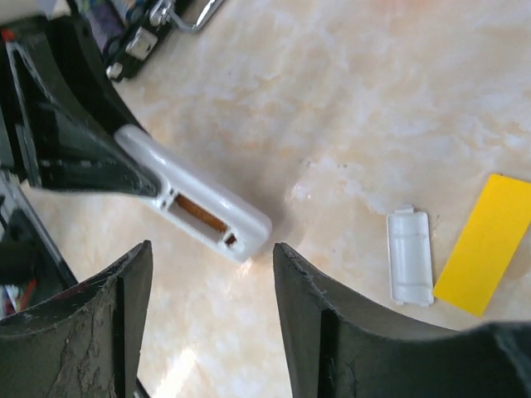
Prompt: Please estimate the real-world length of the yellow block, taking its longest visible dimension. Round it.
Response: 7 centimetres.

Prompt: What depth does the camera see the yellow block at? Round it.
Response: 19 centimetres.

